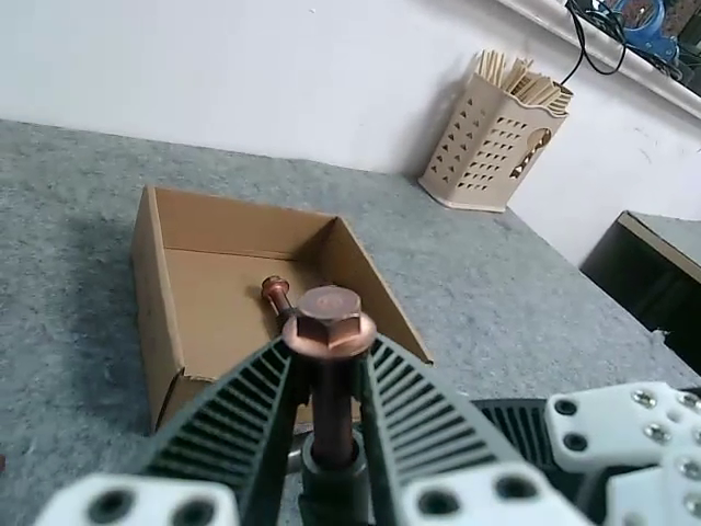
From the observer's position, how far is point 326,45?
528mm

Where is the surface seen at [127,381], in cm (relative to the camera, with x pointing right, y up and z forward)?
(-11.9, -6.4, 26.5)

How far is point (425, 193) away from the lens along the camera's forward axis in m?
0.688

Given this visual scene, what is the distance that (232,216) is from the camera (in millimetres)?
358

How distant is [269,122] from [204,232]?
0.236 meters

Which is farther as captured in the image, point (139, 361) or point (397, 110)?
point (397, 110)

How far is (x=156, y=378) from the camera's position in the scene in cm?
25.4

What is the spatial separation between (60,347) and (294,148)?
38.1cm

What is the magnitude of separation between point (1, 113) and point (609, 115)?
0.833m

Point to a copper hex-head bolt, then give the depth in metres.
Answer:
[329, 319], 0.112 metres

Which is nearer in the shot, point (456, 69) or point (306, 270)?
point (306, 270)

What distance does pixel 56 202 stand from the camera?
362 millimetres

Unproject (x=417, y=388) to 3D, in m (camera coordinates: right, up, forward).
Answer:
(0.014, -0.026, 0.101)

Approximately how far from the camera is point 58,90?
43.4cm

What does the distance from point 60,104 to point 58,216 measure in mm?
151

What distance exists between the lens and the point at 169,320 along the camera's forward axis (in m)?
0.252

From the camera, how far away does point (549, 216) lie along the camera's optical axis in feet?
3.005

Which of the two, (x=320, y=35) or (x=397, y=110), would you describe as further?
(x=397, y=110)
